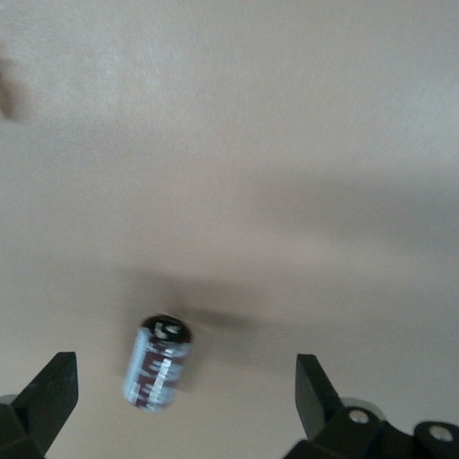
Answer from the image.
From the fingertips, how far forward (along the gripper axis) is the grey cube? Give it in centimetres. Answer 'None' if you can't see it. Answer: None
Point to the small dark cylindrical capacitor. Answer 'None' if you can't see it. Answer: (158, 364)
